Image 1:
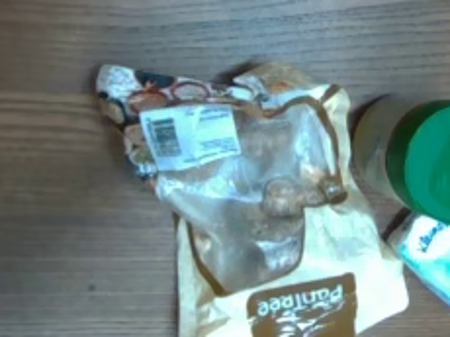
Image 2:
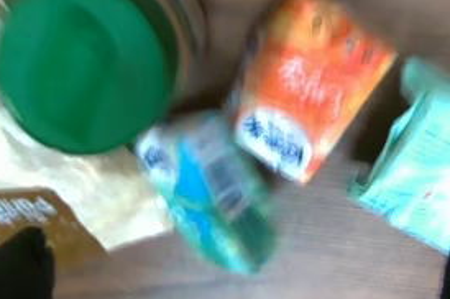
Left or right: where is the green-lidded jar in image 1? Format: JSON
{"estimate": "right"}
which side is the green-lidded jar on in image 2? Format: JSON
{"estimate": "left"}
